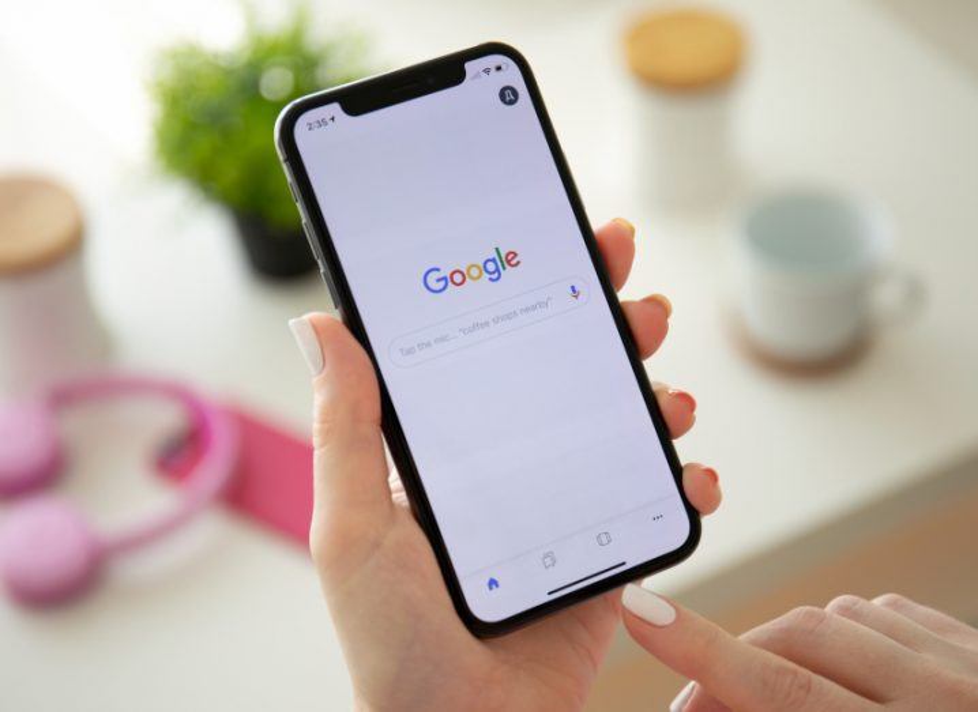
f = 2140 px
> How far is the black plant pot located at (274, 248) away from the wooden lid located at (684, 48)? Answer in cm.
30.7 centimeters
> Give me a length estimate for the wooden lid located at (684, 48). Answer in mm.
80 millimeters
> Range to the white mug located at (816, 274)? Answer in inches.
52.6 inches
